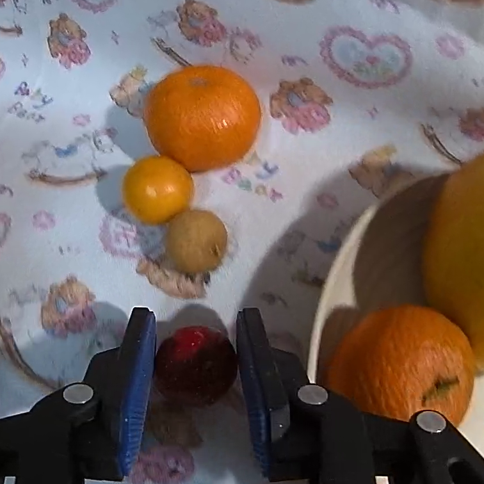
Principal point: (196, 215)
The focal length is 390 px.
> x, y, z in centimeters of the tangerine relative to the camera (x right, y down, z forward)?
0.2, -4.0, 15.2
